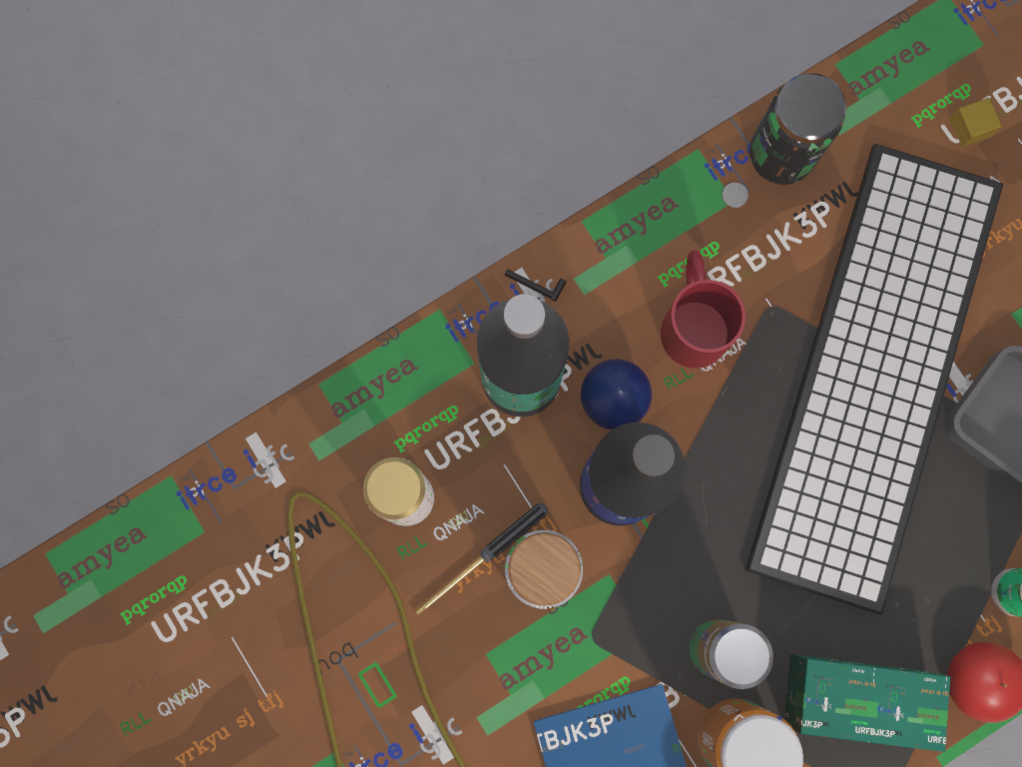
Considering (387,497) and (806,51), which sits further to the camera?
(806,51)

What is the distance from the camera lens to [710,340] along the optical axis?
4.108 feet

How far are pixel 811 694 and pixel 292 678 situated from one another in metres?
0.470

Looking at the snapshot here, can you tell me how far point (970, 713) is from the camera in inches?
45.68

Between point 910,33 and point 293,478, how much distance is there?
751 millimetres

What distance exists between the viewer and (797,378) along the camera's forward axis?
124.9cm

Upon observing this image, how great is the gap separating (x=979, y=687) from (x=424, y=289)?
39.46 inches

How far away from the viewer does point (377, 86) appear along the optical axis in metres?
1.935

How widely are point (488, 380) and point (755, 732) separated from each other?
1.197 ft

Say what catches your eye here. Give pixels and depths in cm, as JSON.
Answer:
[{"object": "jar", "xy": [797, 128], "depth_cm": 115.0}, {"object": "screwdriver", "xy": [494, 548], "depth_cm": 121.3}]

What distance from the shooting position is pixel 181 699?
3.957ft

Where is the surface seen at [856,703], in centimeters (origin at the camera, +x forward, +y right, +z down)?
(113.4, 30.1, 27.8)

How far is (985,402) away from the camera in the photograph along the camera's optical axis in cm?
124.2

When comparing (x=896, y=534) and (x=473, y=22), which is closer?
(x=896, y=534)

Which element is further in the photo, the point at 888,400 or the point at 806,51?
the point at 806,51

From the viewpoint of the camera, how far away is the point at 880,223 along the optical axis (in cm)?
125.7

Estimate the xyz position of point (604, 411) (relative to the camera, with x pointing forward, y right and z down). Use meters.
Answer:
(1.188, 0.085, 0.026)

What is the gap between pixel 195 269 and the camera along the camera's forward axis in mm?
1894
